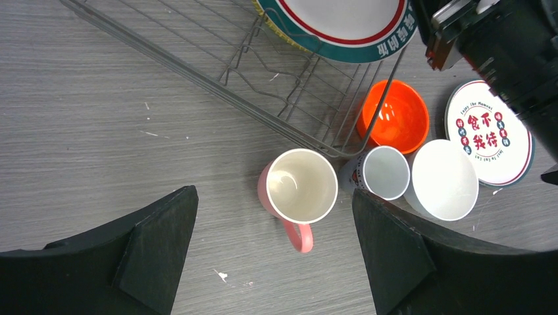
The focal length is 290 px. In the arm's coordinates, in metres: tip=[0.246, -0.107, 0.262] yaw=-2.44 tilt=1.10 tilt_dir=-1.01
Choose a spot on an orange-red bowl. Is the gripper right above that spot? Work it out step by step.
Orange-red bowl: at (393, 117)
Spot straight below the gripper: (228, 208)
Gap right in the picture ≈ 0.246 m
Gap up in the picture ≈ 0.141 m
Picture right, in the arm's axes = (cos(yaw), sin(yaw)) = (cos(-2.44), sin(-2.44)) = (-0.764, -0.645)
Picture up, in the arm's axes = (-sin(yaw), cos(yaw)) = (0.645, -0.764)
Move = gap right × picture right + gap up × picture up = 0.246 × (-0.764, -0.645) + 0.141 × (0.645, -0.764) = (-0.097, -0.266) m
New position = tip + move = (0.246, -0.107) + (-0.097, -0.266) = (0.149, -0.373) m
Length of the move = √((-0.097)² + (-0.266)²) = 0.283 m
Lined up (within 0.02 m)? 0.283 ≥ 0.02, so no
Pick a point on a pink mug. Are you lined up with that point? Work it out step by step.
Pink mug: at (303, 187)
Spot straight below the gripper: (228, 208)
Gap right in the picture ≈ 0.098 m
Gap up in the picture ≈ 0.030 m
Picture right, in the arm's axes = (cos(yaw), sin(yaw)) = (cos(-2.44), sin(-2.44)) = (-0.764, -0.645)
Picture up, in the arm's axes = (-sin(yaw), cos(yaw)) = (0.645, -0.764)
Move = gap right × picture right + gap up × picture up = 0.098 × (-0.764, -0.645) + 0.030 × (0.645, -0.764) = (-0.056, -0.086) m
New position = tip + move = (0.246, -0.107) + (-0.056, -0.086) = (0.190, -0.193) m
Length of the move = √((-0.056)² + (-0.086)²) = 0.103 m
Lined up (within 0.02 m)? 0.103 ≥ 0.02, so no
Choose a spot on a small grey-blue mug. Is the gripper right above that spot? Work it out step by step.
Small grey-blue mug: at (385, 172)
Spot straight below the gripper: (228, 208)
Gap right in the picture ≈ 0.196 m
Gap up in the picture ≈ 0.048 m
Picture right, in the arm's axes = (cos(yaw), sin(yaw)) = (cos(-2.44), sin(-2.44)) = (-0.764, -0.645)
Picture up, in the arm's axes = (-sin(yaw), cos(yaw)) = (0.645, -0.764)
Move = gap right × picture right + gap up × picture up = 0.196 × (-0.764, -0.645) + 0.048 × (0.645, -0.764) = (-0.119, -0.163) m
New position = tip + move = (0.246, -0.107) + (-0.119, -0.163) = (0.127, -0.270) m
Length of the move = √((-0.119)² + (-0.163)²) = 0.202 m
Lined up (within 0.02 m)? 0.202 ≥ 0.02, so no
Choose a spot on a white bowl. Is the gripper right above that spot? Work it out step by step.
White bowl: at (442, 179)
Spot straight below the gripper: (228, 208)
Gap right in the picture ≈ 0.317 m
Gap up in the picture ≈ 0.045 m
Picture right, in the arm's axes = (cos(yaw), sin(yaw)) = (cos(-2.44), sin(-2.44)) = (-0.764, -0.645)
Picture up, in the arm's axes = (-sin(yaw), cos(yaw)) = (0.645, -0.764)
Move = gap right × picture right + gap up × picture up = 0.317 × (-0.764, -0.645) + 0.045 × (0.645, -0.764) = (-0.213, -0.239) m
New position = tip + move = (0.246, -0.107) + (-0.213, -0.239) = (0.033, -0.346) m
Length of the move = √((-0.213)² + (-0.239)²) = 0.320 m
Lined up (within 0.02 m)? 0.320 ≥ 0.02, so no
